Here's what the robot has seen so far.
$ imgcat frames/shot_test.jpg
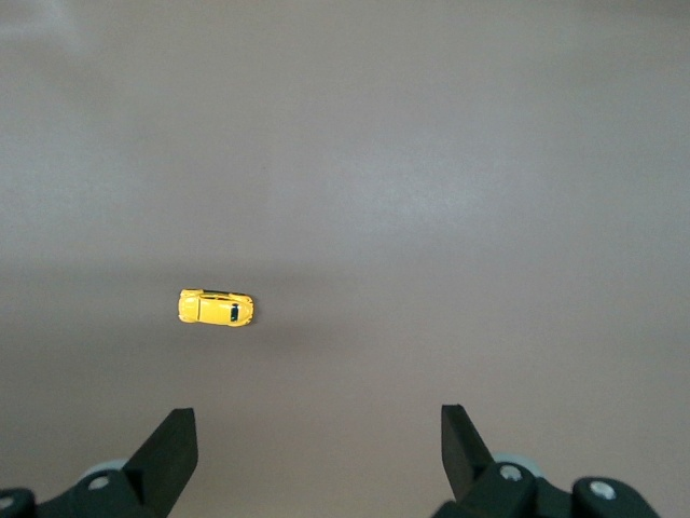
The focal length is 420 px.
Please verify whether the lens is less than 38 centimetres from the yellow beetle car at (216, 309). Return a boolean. false
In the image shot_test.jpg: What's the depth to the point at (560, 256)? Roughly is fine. 61 centimetres
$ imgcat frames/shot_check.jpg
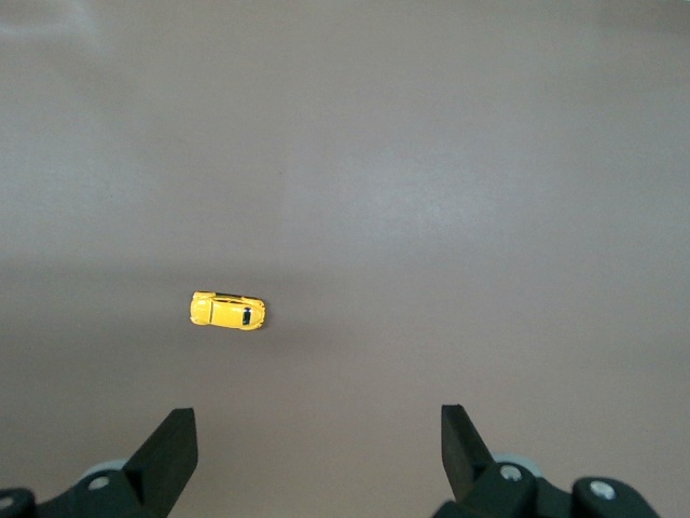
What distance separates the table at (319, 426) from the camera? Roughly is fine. 63 centimetres
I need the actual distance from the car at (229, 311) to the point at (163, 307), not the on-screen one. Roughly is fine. 12 centimetres
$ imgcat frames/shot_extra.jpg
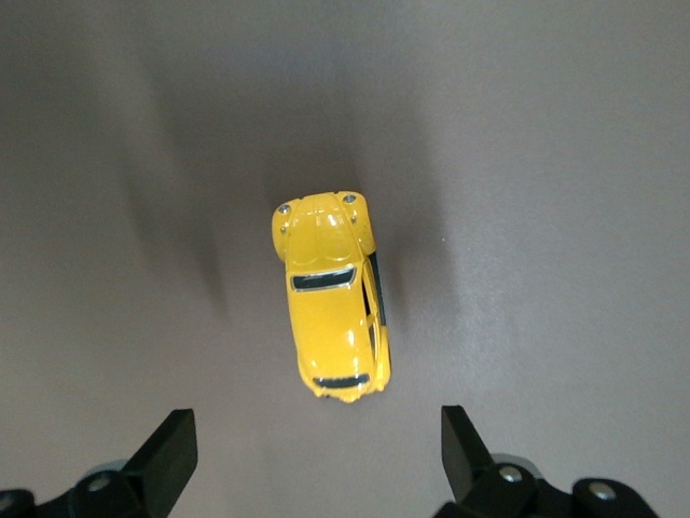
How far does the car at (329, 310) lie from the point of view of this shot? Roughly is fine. 18 centimetres
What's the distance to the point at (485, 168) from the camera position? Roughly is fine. 20 centimetres
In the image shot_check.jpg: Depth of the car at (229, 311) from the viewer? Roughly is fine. 57 centimetres
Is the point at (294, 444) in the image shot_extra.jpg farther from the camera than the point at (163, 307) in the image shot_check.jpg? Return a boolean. false
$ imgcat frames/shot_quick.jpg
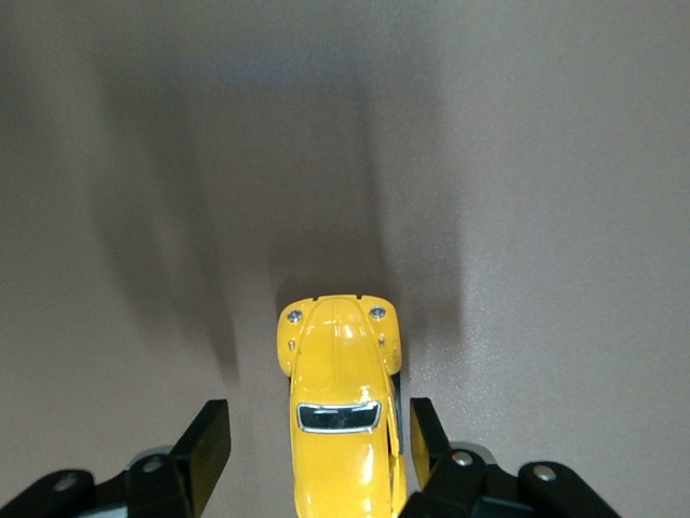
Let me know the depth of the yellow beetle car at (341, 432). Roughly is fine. 14 centimetres
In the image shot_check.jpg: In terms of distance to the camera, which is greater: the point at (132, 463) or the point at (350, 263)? the point at (350, 263)
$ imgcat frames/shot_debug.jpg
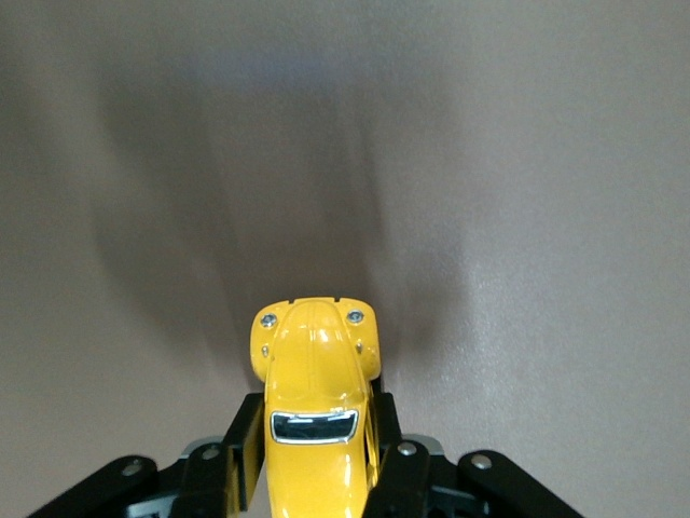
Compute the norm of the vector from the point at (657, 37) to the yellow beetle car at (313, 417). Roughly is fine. 17 centimetres
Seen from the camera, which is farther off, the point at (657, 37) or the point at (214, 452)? the point at (657, 37)
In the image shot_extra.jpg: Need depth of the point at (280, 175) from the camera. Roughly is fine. 21 centimetres
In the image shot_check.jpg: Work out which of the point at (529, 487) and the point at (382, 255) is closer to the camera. the point at (529, 487)
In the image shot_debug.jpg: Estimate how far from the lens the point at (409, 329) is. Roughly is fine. 16 centimetres
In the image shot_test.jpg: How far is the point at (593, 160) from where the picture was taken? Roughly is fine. 60 centimetres
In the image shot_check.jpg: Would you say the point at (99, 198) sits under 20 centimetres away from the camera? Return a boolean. false
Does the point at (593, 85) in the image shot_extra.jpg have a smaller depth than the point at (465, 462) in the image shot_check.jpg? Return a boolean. false
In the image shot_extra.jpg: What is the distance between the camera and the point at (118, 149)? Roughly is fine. 22 centimetres
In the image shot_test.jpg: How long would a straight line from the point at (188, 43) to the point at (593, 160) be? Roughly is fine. 60 centimetres
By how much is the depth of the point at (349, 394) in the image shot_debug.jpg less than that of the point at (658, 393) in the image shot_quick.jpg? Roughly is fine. 4 centimetres
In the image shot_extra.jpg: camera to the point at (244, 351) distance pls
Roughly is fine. 23 centimetres
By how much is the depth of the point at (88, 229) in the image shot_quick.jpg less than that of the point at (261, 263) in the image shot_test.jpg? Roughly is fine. 44 centimetres
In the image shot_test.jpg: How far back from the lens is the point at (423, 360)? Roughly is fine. 62 centimetres
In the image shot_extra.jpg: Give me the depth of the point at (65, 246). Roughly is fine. 23 centimetres
